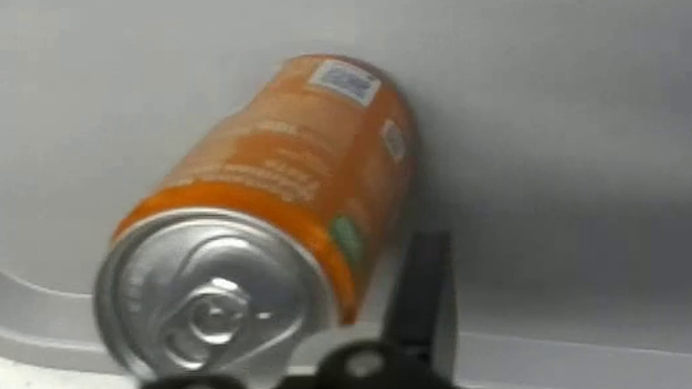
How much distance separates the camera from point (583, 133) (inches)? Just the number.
11.5

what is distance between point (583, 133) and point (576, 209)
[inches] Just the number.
1.0

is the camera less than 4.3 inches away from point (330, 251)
No.

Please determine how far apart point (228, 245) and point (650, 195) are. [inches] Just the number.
5.8

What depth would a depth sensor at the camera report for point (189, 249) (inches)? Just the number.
8.5

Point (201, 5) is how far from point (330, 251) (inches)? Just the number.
4.6

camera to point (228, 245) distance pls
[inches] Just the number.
8.4

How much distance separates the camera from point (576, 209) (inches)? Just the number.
11.9

